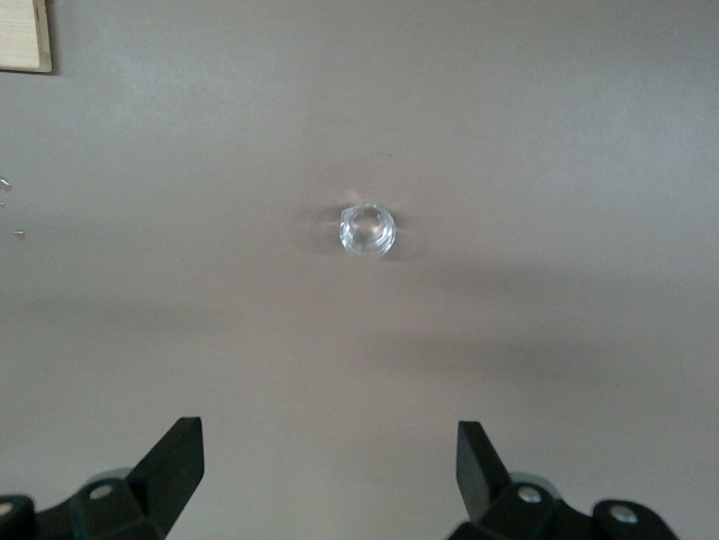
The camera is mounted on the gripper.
Left/right offset of the wooden cutting board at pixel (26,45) with respect to the end effector in cm?

left by 28.1 centimetres

Let me know the depth of the wooden cutting board. [cm]

37.8 centimetres

